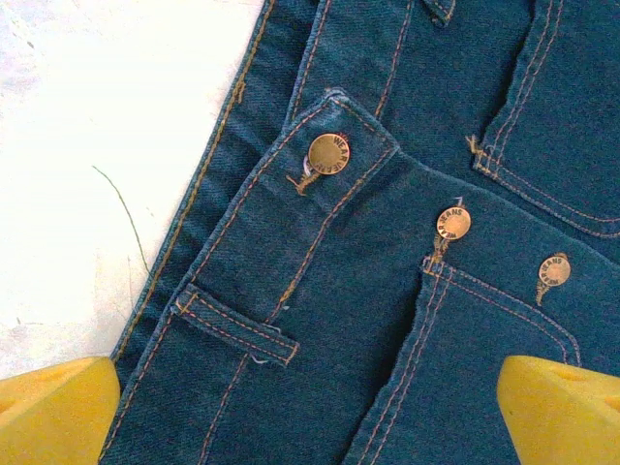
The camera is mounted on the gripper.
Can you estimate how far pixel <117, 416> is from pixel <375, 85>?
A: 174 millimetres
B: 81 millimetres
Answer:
A
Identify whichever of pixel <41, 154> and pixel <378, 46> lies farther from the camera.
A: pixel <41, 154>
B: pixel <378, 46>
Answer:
B
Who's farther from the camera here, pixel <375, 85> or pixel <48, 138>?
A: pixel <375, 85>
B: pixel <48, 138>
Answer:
A
